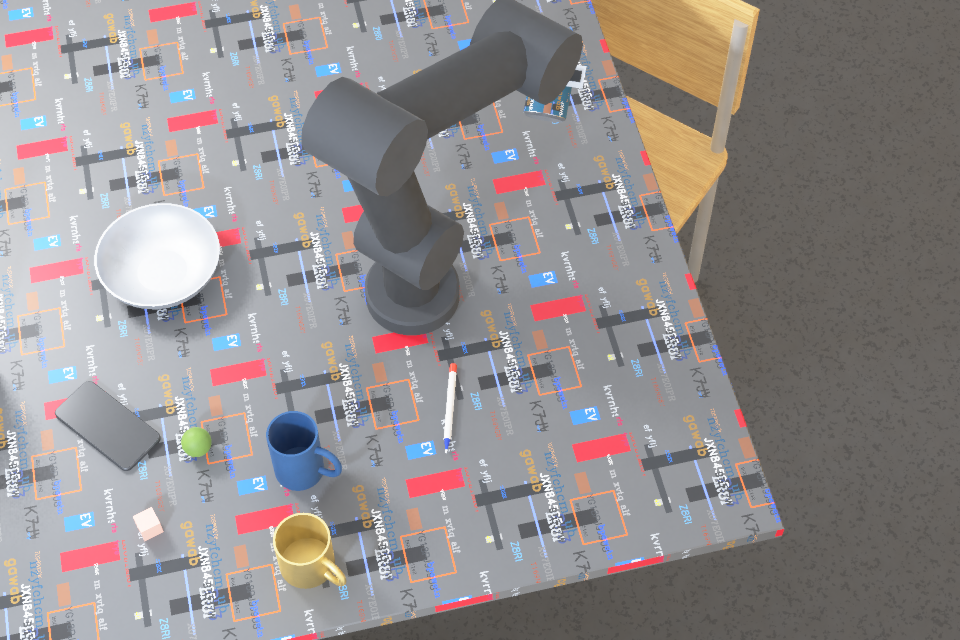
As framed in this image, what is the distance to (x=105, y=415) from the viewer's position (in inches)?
92.38

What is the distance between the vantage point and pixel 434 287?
2.40m

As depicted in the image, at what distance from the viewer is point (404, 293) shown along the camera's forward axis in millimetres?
2381

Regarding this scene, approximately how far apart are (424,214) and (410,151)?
0.684 ft

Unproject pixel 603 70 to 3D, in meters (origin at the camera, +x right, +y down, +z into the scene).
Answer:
(0.205, -0.414, 2.700)

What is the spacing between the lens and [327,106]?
2004mm

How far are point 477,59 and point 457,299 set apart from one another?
1.416 feet

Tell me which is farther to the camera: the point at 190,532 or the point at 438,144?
the point at 438,144

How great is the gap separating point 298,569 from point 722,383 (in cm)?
68.0

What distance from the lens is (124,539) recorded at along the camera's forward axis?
225.2cm

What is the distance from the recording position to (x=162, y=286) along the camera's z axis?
2.47 meters

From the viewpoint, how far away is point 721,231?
364.4 cm

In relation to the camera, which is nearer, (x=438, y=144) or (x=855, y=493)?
(x=438, y=144)

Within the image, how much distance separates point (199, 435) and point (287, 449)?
0.412 ft

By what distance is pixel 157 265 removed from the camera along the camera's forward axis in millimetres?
2490

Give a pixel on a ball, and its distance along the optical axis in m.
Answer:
[196,442], 2.287 m

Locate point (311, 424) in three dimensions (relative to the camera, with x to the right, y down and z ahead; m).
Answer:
(-0.232, 0.144, 2.243)

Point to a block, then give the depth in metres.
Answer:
(148, 524), 2.233 metres

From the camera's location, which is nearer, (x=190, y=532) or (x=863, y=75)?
(x=190, y=532)
